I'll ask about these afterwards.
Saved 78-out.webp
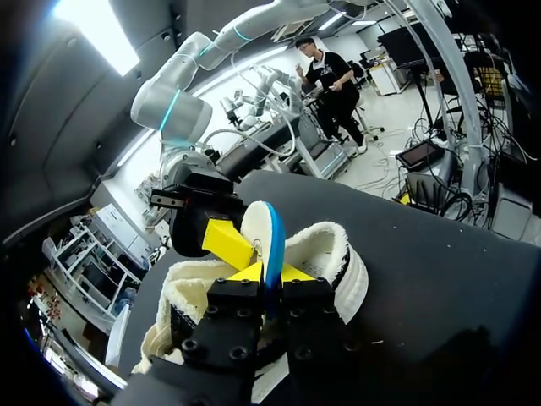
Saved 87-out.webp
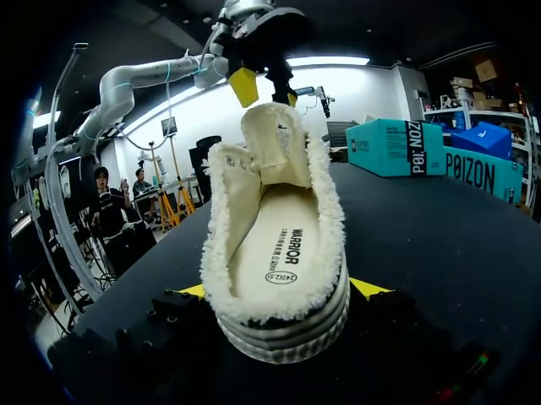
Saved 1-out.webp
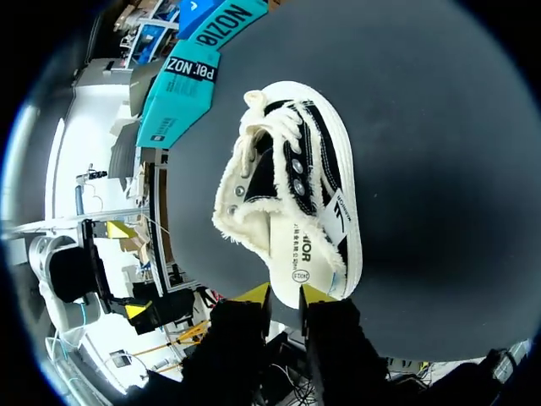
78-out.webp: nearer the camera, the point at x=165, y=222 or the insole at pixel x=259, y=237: The insole at pixel x=259, y=237.
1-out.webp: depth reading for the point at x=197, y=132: 39 cm.
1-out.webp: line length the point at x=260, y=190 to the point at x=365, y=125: 13 cm.
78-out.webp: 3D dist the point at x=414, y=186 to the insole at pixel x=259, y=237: 98 cm.
